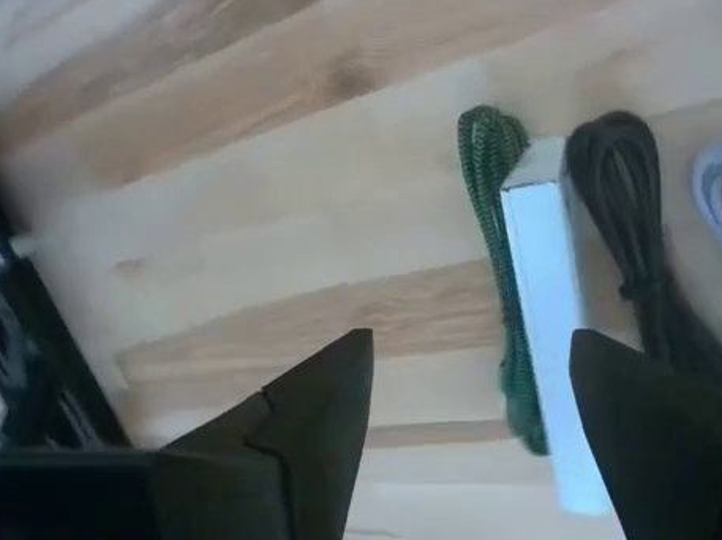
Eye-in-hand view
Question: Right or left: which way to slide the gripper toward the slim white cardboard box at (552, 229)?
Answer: Right

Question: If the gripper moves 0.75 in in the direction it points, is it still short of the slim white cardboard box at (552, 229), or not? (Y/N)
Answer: Y

